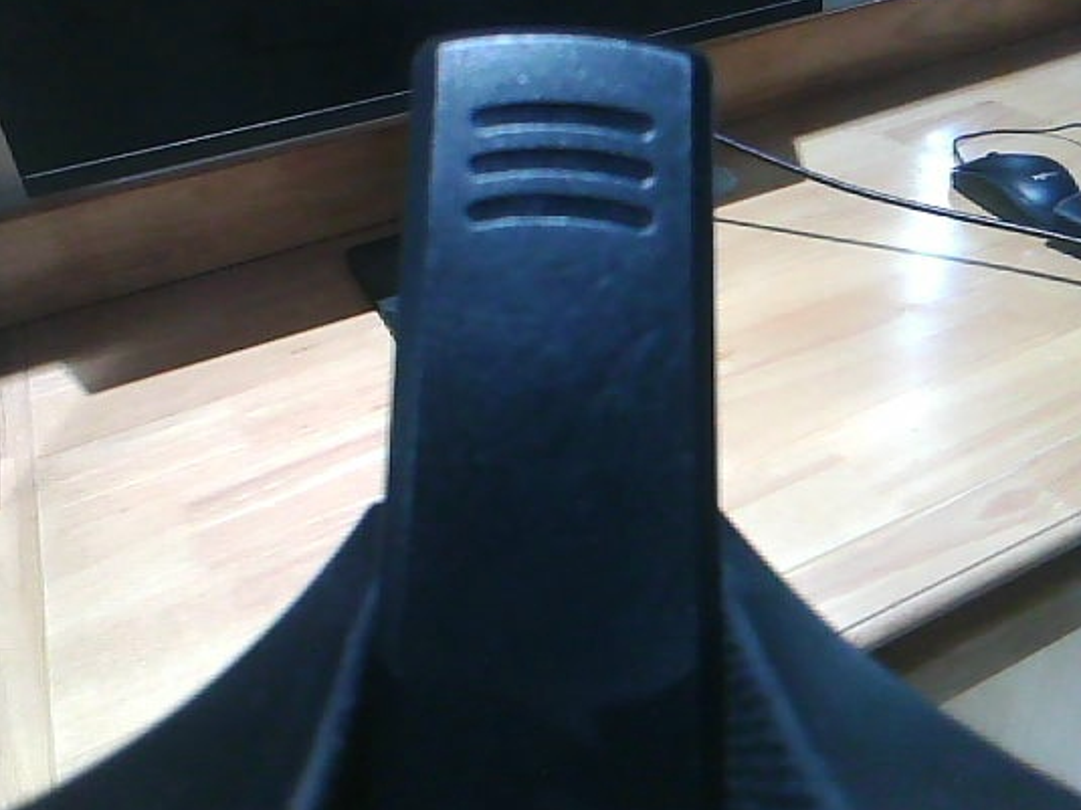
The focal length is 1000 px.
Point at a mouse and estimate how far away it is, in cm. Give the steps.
Location: (1015, 180)
Edges: (959, 166), (1064, 201)
Span in the image = √((1064 - 959)² + (201 - 166)²) = 111 px
Real span ≈ 8.9 cm
Distance from the camera = focal length × real span / span in the image = 1000 × 8.9 / 111 = 80.2 cm
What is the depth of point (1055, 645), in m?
0.568
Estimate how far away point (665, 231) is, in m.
0.102
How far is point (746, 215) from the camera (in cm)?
80.0
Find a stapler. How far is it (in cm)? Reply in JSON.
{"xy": [550, 322], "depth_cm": 9.8}
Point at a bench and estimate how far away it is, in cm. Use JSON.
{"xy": [930, 382], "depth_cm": 59.7}
